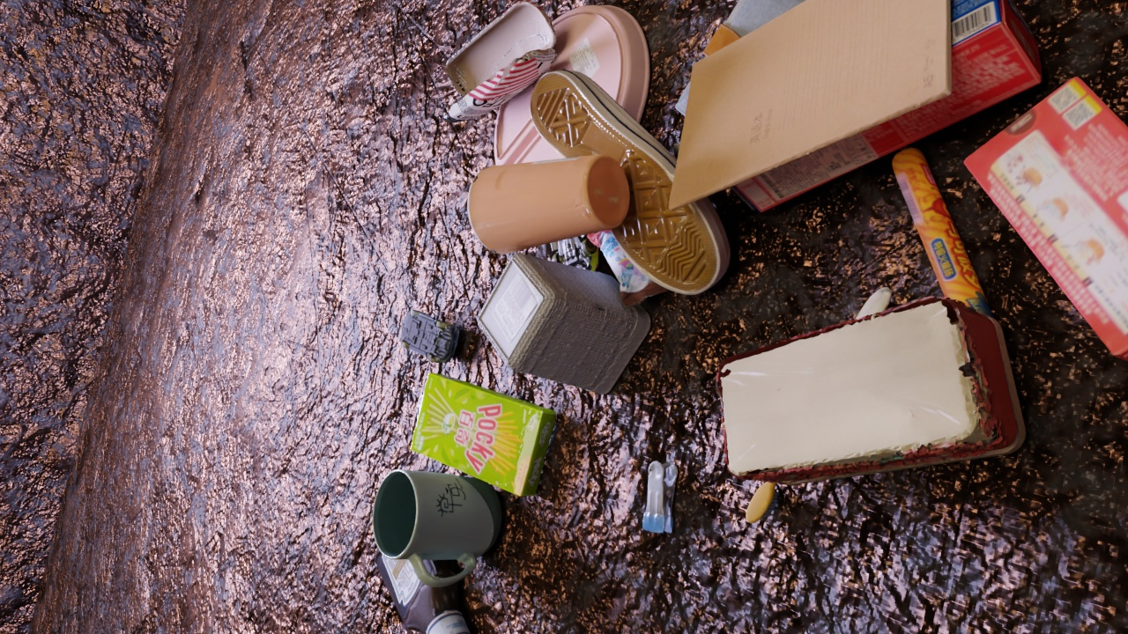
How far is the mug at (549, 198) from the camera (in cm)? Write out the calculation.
Edge pixels: (468, 217), (627, 179)
Real size ≈ 13.6 cm
Size in the image = √((627 - 468)² + (217 - 179)²) = 163 px
Focal length ≈ 810 px
Depth = focal length × real size / size in the image = 810 × 13.6 / 163 = 67.6 cm
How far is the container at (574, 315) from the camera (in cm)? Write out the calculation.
Edge pixels: (486, 301), (641, 344)
Real size ≈ 14.2 cm
Size in the image = √((641 - 486)² + (344 - 301)²) = 161 px
Depth = focal length × real size / size in the image = 810 × 14.2 / 161 = 71.4 cm
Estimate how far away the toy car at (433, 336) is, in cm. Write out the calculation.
Edge pixels: (400, 328), (456, 348)
Real size ≈ 7.0 cm
Size in the image = √((456 - 400)² + (348 - 328)²) = 59 px
Depth = focal length × real size / size in the image = 810 × 7.0 / 59 = 96.1 cm
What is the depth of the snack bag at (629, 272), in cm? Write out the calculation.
Edge pixels: (587, 234), (648, 297)
Real size ≈ 7.9 cm
Size in the image = √((648 - 587)² + (297 - 234)²) = 88 px
Depth = focal length × real size / size in the image = 810 × 7.9 / 88 = 72.7 cm
